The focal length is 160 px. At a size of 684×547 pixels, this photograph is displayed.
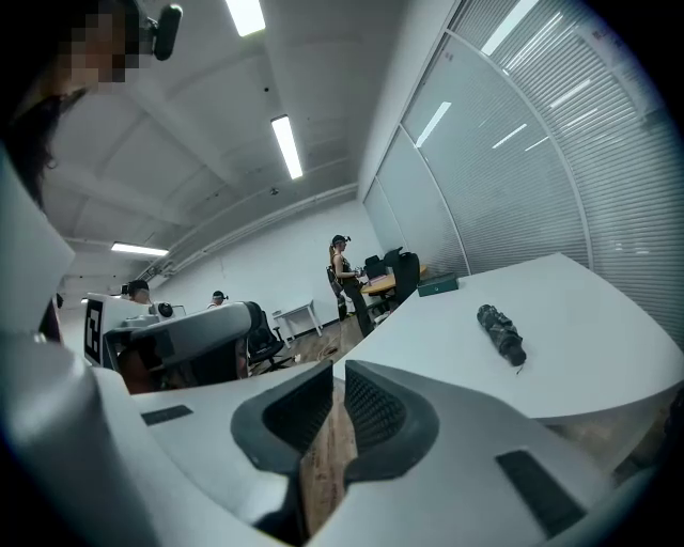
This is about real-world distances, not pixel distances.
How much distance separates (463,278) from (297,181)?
3.422 meters

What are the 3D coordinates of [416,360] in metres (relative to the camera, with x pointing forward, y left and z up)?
(0.440, -0.228, -0.262)

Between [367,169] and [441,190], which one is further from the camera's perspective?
[367,169]

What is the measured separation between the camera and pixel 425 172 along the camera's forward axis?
54.68 inches

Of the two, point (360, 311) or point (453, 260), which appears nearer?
point (453, 260)

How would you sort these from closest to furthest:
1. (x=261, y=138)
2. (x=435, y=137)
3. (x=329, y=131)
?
(x=435, y=137) < (x=261, y=138) < (x=329, y=131)

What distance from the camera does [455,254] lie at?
4.852 ft

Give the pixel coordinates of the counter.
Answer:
(588, 343)

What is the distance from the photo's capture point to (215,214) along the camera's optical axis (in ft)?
10.251

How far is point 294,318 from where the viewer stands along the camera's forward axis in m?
3.343

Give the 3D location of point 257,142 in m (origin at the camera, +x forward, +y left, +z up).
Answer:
(2.055, 1.423, 2.225)

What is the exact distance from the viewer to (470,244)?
1.238 meters

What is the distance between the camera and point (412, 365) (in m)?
0.426

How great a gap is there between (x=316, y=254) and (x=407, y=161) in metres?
2.452

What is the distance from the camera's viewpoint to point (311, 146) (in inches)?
101.21

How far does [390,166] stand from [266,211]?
2.864 metres

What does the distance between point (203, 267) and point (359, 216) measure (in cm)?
393.5

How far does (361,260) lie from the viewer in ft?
11.513
